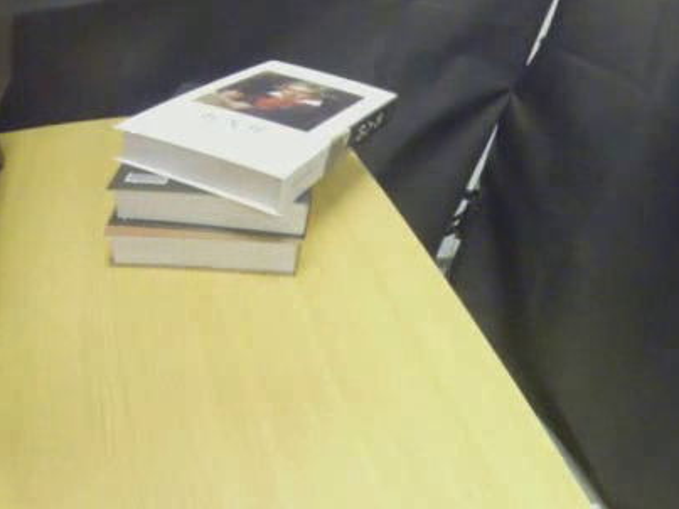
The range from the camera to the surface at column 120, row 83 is sixty-nine centimetres.
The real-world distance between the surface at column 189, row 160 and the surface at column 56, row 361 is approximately nineteen centimetres.
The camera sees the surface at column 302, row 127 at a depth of forty-four centimetres.
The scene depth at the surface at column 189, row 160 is thirty-nine centimetres.
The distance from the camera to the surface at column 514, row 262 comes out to one hundred fourteen centimetres.
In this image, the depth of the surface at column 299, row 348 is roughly thirty-eight centimetres.
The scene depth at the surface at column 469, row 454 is thirty-two centimetres.
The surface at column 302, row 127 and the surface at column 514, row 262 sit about eighty-two centimetres from each other.
